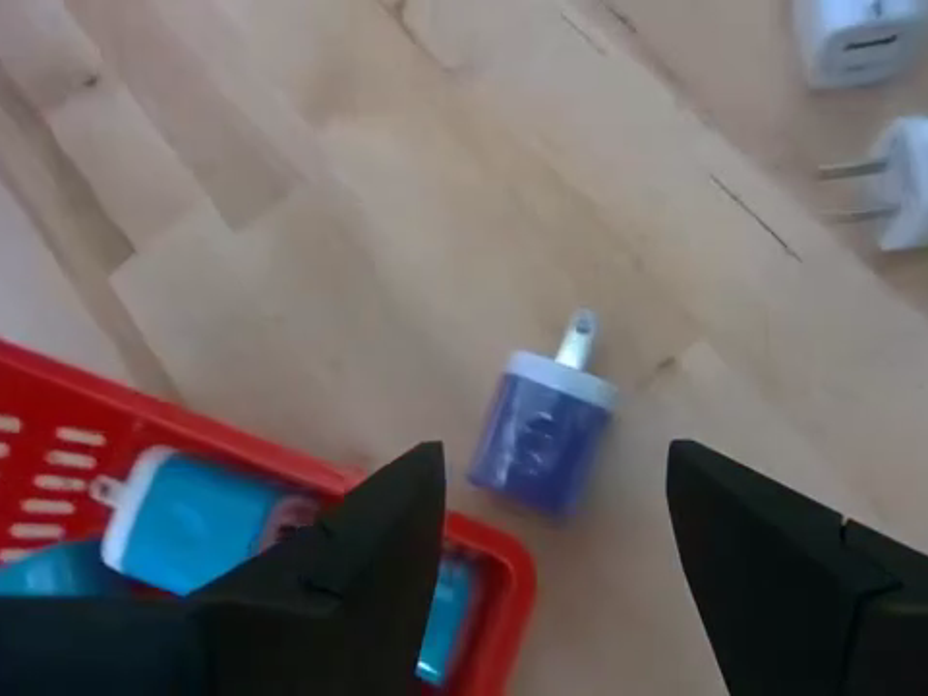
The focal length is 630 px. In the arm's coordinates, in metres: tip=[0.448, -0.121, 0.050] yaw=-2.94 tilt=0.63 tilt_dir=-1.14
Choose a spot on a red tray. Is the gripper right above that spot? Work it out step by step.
Red tray: pixel (10, 426)
Spot straight below the gripper: (574, 476)
Gap right in the image ≈ -0.141 m
Gap up in the image ≈ 0.013 m
Image right, in the arm's axes = (cos(yaw), sin(yaw)) = (cos(-2.94), sin(-2.94)) = (-0.980, -0.200)
Image up, in the arm's axes = (-sin(yaw), cos(yaw)) = (0.200, -0.980)
Move = gap right × image right + gap up × image up = -0.141 × (-0.980, -0.200) + 0.013 × (0.200, -0.980) = (0.141, 0.015) m
New position = tip + move = (0.448, -0.121) + (0.141, 0.015) = (0.589, -0.106) m
Length of the move = √(0.141² + 0.015²) = 0.142 m
Lined up (within 0.02 m)? 0.142 ≥ 0.02, so no
